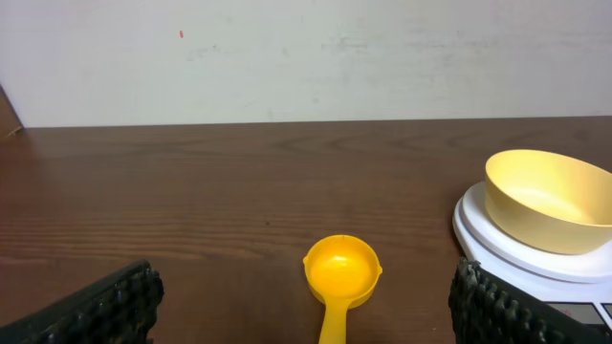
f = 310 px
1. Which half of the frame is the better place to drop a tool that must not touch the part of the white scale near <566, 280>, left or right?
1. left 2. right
1. left
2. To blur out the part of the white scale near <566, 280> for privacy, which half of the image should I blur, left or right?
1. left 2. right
2. right
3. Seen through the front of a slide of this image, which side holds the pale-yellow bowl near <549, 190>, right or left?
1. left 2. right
2. right
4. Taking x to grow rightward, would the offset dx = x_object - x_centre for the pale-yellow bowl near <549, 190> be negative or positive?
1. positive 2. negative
1. positive
